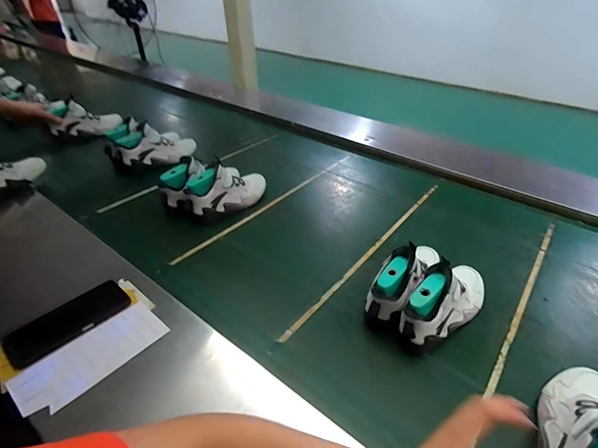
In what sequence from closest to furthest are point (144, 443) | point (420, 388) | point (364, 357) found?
point (144, 443) → point (420, 388) → point (364, 357)

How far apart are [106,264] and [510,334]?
969 millimetres

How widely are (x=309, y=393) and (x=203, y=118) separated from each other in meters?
1.28

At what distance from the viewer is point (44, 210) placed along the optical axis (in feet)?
3.06

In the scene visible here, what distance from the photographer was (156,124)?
1489 mm

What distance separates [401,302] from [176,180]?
2.054 ft

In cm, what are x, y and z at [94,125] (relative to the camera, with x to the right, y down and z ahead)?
(-72.7, -35.6, 133.6)

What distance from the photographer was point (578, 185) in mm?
878

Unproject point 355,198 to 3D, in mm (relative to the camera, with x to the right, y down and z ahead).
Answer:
(160, -71, 953)

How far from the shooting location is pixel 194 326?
59.6cm

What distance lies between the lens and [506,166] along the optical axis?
1.00 meters

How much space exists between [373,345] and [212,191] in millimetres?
513

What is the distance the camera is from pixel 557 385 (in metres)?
0.47

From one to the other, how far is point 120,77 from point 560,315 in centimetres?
232.0

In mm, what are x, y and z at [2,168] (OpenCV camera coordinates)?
(-721, -137, 930)

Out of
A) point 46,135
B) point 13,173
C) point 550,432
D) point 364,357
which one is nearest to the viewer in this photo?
point 550,432

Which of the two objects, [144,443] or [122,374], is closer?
[144,443]

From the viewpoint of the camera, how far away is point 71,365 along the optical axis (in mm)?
551

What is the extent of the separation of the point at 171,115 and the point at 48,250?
783 millimetres

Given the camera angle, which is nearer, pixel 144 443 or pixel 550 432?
pixel 144 443

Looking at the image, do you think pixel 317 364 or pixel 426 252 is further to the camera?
pixel 426 252

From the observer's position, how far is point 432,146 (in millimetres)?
1168

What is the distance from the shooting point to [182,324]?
1.982ft
